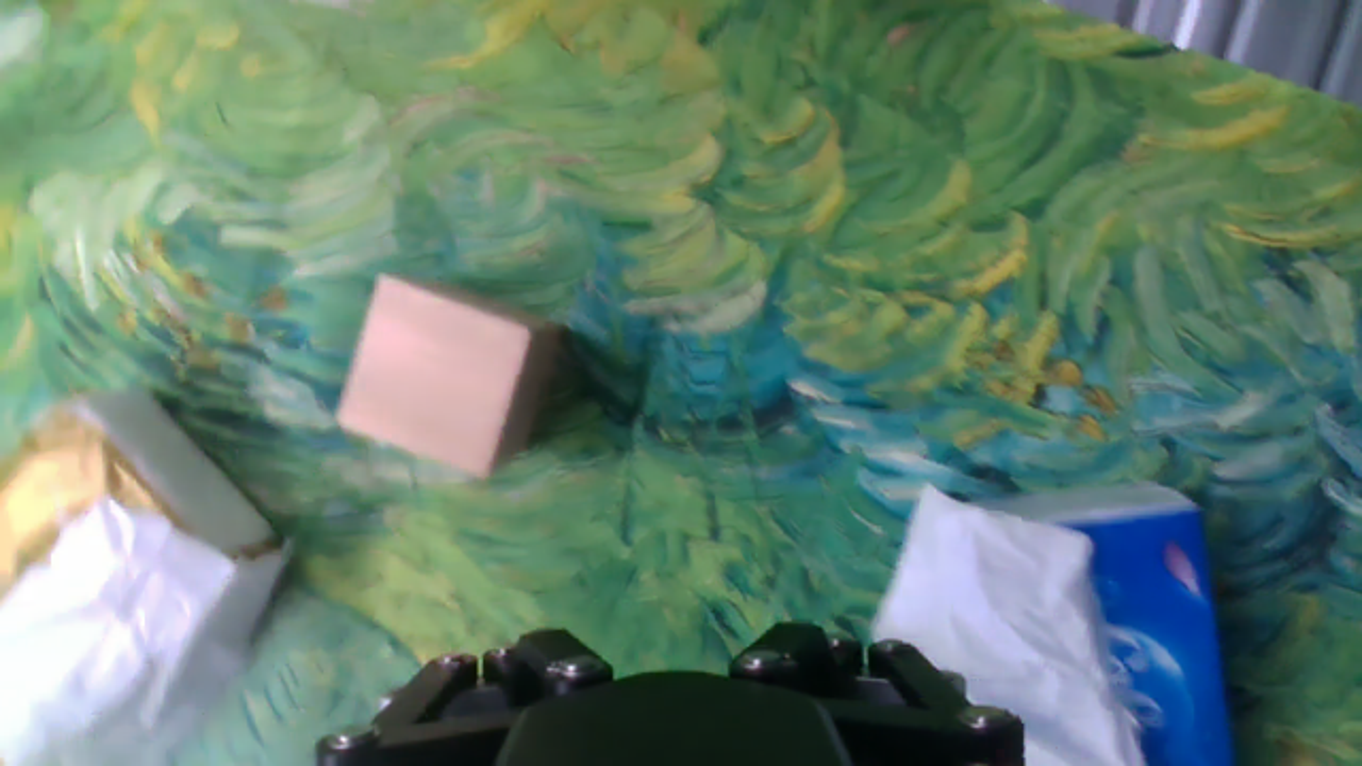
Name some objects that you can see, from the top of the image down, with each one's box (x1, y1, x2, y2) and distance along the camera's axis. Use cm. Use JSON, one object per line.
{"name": "pink cube block", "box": [336, 277, 560, 477], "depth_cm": 35.6}
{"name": "white and gold box", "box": [0, 392, 289, 766], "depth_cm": 37.0}
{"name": "blue tissue pack", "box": [981, 483, 1234, 766], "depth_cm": 35.3}

